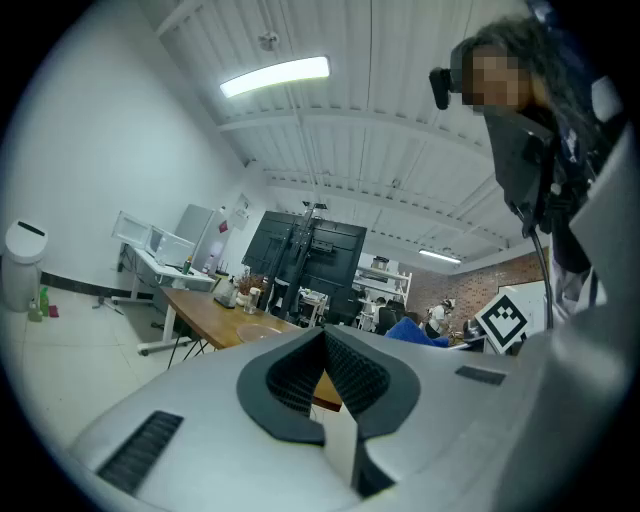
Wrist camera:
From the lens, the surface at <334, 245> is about 1.37 metres away.
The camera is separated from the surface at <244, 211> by 2.66 metres.
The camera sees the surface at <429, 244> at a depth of 3.62 metres.
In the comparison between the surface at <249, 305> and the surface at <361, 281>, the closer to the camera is the surface at <249, 305>.
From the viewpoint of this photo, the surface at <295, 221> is 1.54 metres away.
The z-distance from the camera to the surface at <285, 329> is 0.83 metres.
